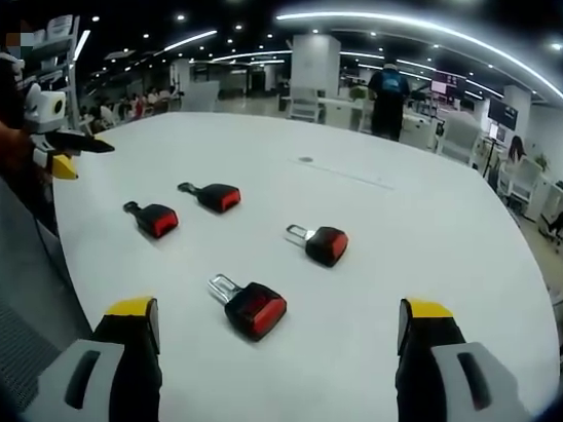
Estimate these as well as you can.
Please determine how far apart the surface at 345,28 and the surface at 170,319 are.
598.2 centimeters
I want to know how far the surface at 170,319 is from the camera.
19.1 centimeters
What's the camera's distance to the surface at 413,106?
296.9 centimeters
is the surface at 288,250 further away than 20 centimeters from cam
Yes
